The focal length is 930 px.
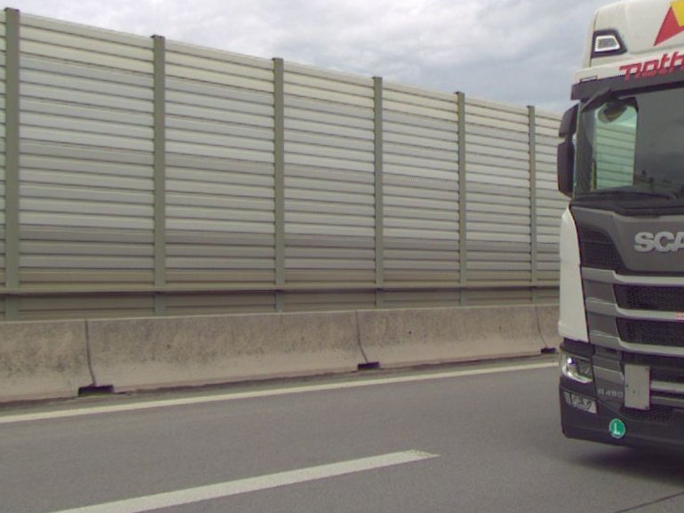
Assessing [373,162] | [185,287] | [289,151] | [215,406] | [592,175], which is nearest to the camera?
[592,175]

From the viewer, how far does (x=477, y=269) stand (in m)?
16.5

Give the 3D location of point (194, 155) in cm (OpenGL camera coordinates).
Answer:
(-202, 132, -1277)

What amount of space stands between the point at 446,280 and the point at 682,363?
9.31 m

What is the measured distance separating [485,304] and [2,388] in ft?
25.3

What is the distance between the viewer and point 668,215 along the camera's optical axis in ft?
22.0

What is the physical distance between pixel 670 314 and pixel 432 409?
328 cm

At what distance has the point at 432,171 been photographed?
51.9 ft

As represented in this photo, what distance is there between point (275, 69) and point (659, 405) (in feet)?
27.7

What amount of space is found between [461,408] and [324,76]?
21.2 feet

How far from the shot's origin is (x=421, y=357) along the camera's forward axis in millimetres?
13311

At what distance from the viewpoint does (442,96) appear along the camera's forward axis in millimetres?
16069

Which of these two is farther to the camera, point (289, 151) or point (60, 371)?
point (289, 151)

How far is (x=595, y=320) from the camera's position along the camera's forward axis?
730 centimetres

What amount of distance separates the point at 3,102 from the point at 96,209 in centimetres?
166

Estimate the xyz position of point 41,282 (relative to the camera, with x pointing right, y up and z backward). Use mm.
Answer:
(-3641, -308, -11266)

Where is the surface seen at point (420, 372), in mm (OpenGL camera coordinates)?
(1060, -1520, -12696)

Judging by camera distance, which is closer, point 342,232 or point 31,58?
point 31,58

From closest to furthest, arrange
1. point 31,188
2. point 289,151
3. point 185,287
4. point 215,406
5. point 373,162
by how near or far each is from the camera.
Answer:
1. point 215,406
2. point 31,188
3. point 185,287
4. point 289,151
5. point 373,162

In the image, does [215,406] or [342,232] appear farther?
[342,232]

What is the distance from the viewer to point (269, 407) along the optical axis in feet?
31.5

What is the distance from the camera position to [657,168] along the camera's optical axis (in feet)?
26.9

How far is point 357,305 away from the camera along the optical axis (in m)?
14.6
